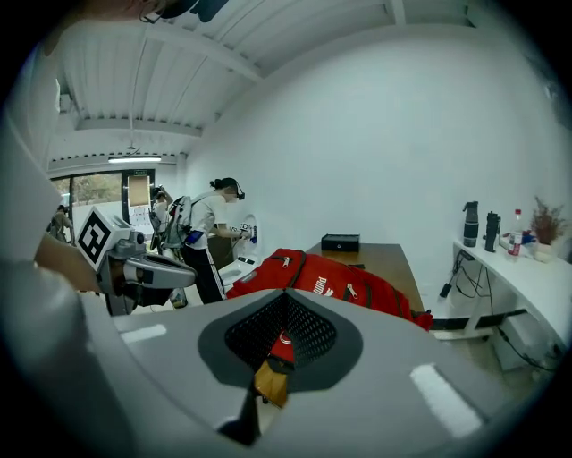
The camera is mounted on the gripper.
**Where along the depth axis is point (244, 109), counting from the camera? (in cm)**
142.4 centimetres.

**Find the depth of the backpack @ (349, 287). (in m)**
0.320 metres.

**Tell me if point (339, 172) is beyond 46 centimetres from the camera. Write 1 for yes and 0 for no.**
1

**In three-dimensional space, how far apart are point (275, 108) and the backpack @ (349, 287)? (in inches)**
64.4 inches.

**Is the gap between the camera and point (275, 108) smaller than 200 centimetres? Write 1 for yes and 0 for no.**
1

